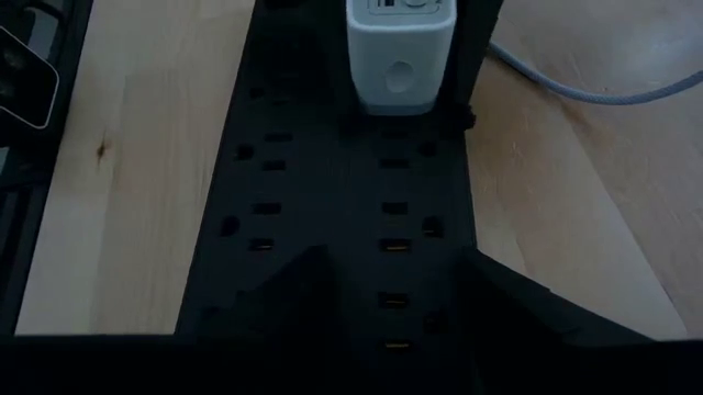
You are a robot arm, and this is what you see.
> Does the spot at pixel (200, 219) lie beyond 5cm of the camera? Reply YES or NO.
YES
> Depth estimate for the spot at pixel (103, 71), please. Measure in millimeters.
161mm
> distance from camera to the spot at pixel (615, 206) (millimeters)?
119mm
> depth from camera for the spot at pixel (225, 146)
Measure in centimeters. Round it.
12cm
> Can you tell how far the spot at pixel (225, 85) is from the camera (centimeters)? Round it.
15cm
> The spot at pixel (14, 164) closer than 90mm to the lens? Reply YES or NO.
NO
